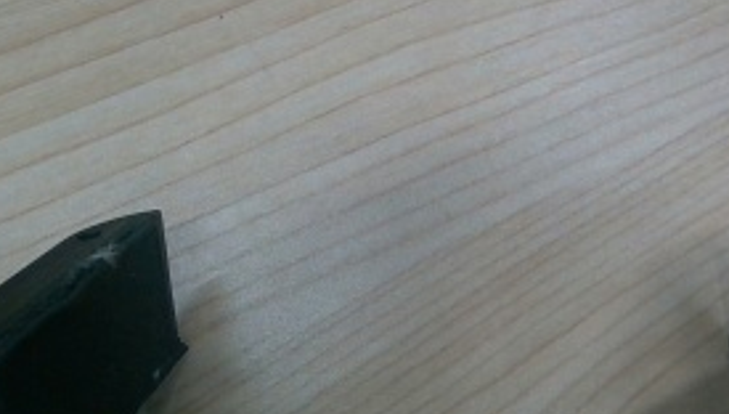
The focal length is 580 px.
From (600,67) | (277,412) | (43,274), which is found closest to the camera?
(43,274)

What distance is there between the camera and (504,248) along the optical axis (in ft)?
0.36

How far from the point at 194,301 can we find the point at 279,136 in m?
0.04

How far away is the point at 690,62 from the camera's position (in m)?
0.13

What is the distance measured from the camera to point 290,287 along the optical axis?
0.11 meters

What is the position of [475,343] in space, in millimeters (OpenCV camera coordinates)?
(21, 25, 105)

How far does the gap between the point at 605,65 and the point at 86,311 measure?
0.11 meters

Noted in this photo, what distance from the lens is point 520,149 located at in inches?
4.62

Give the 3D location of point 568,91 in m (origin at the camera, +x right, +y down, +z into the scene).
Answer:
(0.045, -0.025, 0.123)

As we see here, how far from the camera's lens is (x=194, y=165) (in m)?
0.12

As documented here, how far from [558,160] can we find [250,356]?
7.2cm

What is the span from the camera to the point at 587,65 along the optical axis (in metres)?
0.13

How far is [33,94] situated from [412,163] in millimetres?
83

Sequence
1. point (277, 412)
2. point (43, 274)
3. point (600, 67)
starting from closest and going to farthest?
point (43, 274) < point (277, 412) < point (600, 67)

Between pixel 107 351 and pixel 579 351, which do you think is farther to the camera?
pixel 579 351

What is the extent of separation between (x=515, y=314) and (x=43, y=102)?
0.11 metres

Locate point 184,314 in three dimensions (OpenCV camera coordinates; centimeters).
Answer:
(-3.4, 2.0, 11.0)

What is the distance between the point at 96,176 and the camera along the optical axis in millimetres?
120

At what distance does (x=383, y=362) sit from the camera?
0.10 metres

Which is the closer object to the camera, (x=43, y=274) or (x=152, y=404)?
(x=43, y=274)

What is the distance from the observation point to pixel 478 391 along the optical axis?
4.00 inches
